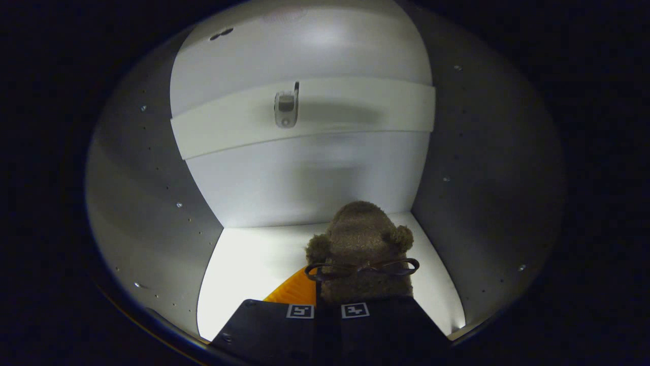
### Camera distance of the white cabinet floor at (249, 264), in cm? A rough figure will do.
around 19 cm

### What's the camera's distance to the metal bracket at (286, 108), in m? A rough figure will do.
around 0.15 m

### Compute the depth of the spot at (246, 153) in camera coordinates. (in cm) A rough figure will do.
around 18 cm

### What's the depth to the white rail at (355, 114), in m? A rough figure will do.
around 0.16 m

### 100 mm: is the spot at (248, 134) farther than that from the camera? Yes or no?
yes

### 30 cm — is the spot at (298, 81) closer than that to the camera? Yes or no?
yes

